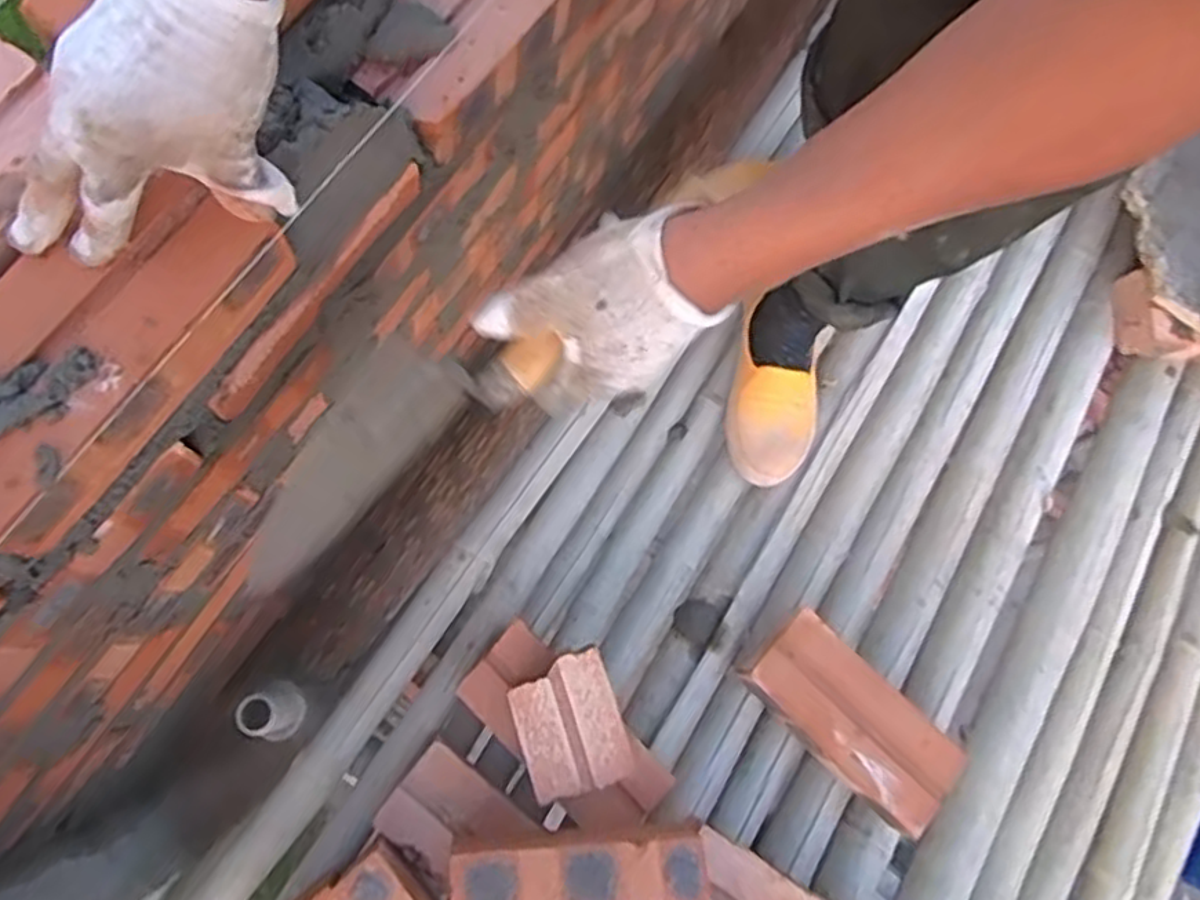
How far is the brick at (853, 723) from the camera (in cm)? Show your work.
Opposite edges: (768, 641), (942, 802)
Actual span: about 23.2 cm
Apparent span = sqrt((942 - 768)^2 + (802 - 641)^2) = 237 px
Focal length: about 830 px
Depth = focal length * actual span / apparent span = 830 * 23.2 / 237 = 81.2 cm
